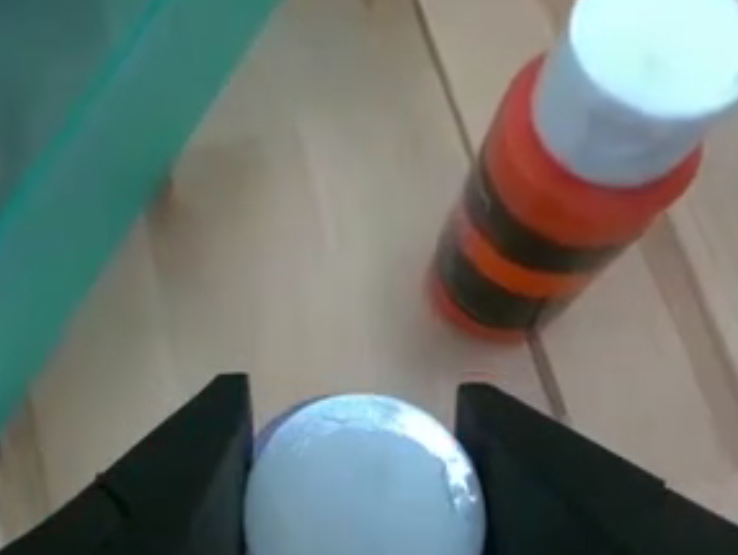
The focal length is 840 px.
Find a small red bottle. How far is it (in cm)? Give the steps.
Location: (589, 158)
Opposite edges: (505, 103), (668, 207)
Size in pixels = sqrt((668 - 505)**2 + (207 - 103)**2) = 193 px
Real size ~ 3.1 cm
Distance from the camera = focal length * real size / size in pixels = 840 * 3.1 / 193 = 13.5 cm
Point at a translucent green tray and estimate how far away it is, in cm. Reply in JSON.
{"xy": [83, 24], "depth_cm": 23.4}
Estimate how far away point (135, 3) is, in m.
0.237
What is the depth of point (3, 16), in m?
0.235
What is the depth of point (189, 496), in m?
0.073
